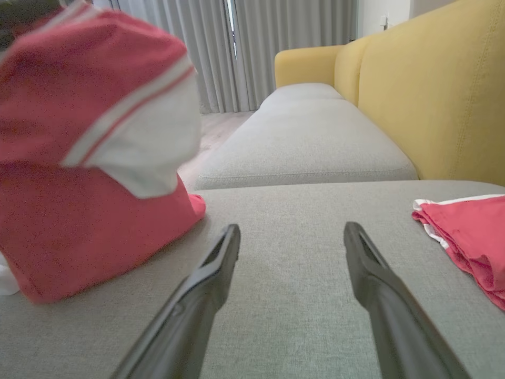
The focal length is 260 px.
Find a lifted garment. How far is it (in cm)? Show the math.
Location: (72, 158)
Edges: (10, 46), (149, 257)
Apparent span = √((149 − 10)² + (257 − 46)²) = 253 px
True span ≈ 19.0 cm
Distance from the camera = focal length × true span / apparent span = 260 × 19.0 / 253 = 19.5 cm
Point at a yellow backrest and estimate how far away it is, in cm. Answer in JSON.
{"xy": [476, 95], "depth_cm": 46.6}
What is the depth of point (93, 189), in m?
0.213
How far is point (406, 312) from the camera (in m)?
0.066
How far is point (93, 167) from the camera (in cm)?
20.5
